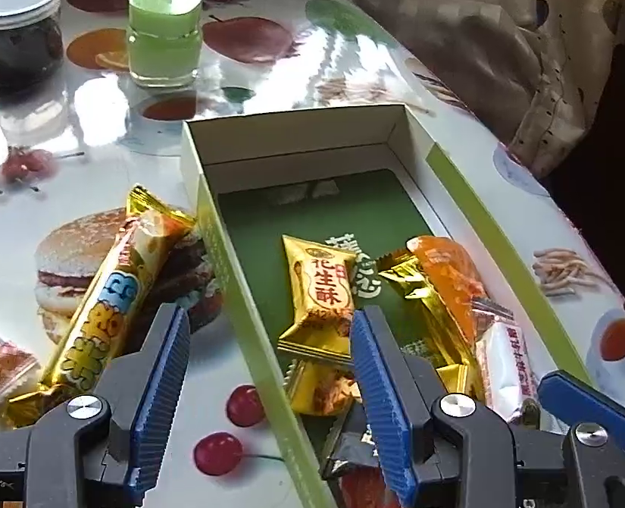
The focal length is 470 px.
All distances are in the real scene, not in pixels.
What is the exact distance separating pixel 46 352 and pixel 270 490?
0.114m

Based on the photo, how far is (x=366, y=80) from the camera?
14.31 inches

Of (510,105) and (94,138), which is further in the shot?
(510,105)

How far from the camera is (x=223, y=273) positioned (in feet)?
0.678

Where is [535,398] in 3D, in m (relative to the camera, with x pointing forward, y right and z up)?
(0.179, 0.096, -0.064)

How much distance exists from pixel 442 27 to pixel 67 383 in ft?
2.075

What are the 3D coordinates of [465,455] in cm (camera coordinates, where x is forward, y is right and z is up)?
(7.1, 2.6, -3.4)

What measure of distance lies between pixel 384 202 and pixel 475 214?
57 millimetres

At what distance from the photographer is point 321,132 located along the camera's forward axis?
0.905 ft

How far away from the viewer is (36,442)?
0.066 meters

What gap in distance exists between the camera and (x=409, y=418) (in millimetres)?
80

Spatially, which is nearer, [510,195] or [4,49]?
[4,49]

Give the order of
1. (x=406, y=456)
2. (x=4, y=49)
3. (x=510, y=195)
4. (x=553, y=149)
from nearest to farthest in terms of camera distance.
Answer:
(x=406, y=456)
(x=4, y=49)
(x=510, y=195)
(x=553, y=149)

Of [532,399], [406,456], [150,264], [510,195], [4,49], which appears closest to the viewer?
[406,456]

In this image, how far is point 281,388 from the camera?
0.552 feet

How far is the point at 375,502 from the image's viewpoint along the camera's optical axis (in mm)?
166

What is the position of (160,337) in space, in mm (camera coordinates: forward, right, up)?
(104, -35, -20)

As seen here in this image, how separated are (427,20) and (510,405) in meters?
0.581

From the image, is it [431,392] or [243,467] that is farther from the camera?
[243,467]

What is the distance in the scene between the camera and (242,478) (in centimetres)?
17.6

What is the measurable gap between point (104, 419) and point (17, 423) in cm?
10.5

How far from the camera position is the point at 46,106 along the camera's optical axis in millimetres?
264

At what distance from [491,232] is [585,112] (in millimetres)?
512
